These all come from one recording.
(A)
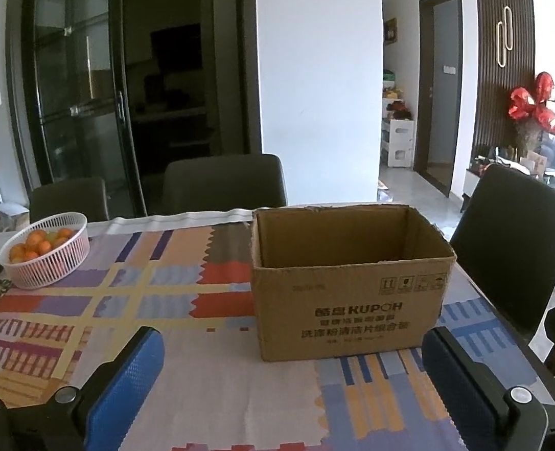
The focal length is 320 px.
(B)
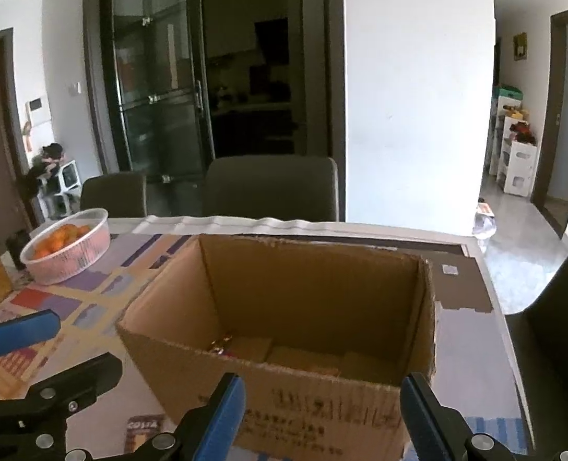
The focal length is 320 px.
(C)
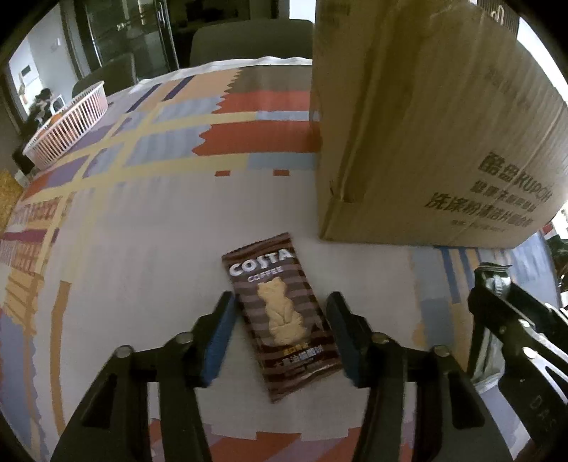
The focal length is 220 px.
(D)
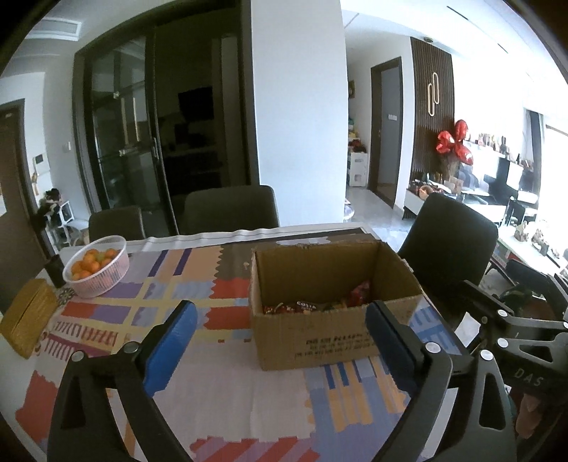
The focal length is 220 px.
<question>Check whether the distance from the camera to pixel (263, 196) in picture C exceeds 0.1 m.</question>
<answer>yes</answer>
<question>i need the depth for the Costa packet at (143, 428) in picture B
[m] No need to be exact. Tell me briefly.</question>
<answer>Roughly 0.3 m from the viewpoint.</answer>
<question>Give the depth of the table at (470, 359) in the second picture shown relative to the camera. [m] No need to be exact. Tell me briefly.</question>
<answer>Roughly 0.3 m from the viewpoint.</answer>
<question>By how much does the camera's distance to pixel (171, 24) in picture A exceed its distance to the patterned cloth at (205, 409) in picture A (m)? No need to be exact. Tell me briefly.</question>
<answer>1.1 m.</answer>
